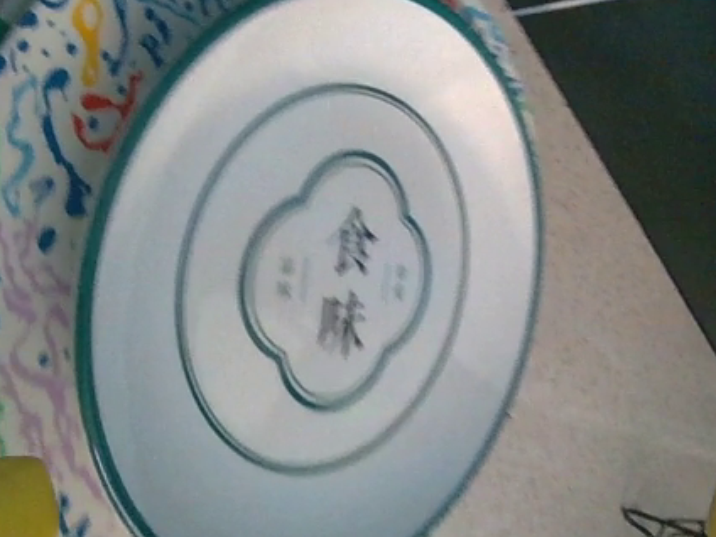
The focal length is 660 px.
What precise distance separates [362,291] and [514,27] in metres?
0.17

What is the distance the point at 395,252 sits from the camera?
252mm

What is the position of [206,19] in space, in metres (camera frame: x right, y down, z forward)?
(-0.042, -0.070, 0.183)

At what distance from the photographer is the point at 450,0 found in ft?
0.81

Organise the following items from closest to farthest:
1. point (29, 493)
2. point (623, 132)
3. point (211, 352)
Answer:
point (29, 493) < point (211, 352) < point (623, 132)

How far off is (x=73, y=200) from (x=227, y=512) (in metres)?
0.10

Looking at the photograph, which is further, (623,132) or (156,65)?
(623,132)

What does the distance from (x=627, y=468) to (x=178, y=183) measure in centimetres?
44.5

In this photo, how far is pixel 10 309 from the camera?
0.513ft

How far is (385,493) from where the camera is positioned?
25.1 cm

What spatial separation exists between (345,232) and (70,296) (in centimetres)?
9.5

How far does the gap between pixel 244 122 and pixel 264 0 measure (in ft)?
0.11

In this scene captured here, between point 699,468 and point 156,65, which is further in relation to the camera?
point 699,468

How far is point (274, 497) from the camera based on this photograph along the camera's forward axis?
222mm

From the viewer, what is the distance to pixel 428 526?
251 millimetres

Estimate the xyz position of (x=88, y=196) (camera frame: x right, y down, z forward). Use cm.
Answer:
(-6.8, -1.8, 16.7)

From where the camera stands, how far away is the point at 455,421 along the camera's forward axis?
0.28 m

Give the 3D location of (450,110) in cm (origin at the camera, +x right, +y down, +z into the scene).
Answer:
(3.5, -6.0, 24.9)

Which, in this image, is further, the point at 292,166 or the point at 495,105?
the point at 495,105

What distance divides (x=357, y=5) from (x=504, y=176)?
0.11 metres

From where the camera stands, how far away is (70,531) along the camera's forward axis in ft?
0.57

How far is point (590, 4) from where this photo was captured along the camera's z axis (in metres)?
0.29

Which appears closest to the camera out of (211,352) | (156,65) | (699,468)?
(156,65)
